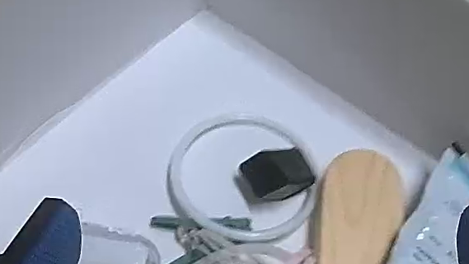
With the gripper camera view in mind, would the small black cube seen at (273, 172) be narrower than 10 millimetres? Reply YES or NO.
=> NO
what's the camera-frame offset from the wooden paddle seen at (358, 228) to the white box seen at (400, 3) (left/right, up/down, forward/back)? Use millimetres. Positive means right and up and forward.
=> +20, +111, +4
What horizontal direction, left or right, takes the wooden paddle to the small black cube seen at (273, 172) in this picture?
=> left
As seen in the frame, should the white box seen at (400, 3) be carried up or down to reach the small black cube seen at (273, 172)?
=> down
